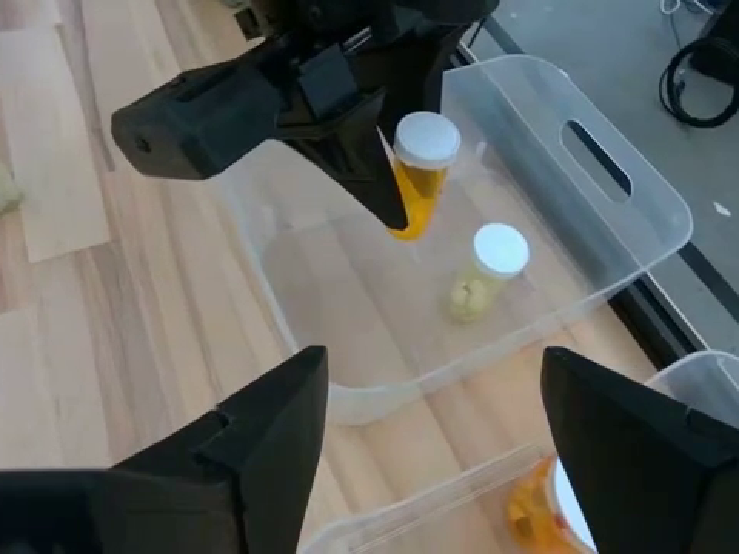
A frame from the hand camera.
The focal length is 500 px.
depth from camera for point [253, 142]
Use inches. 5.9 inches
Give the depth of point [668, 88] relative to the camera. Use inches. 65.3 inches
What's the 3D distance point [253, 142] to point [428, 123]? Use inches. 3.5 inches
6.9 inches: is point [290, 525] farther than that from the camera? No
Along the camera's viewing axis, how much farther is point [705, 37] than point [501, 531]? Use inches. 55.2 inches
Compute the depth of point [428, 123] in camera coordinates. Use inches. 8.3 inches
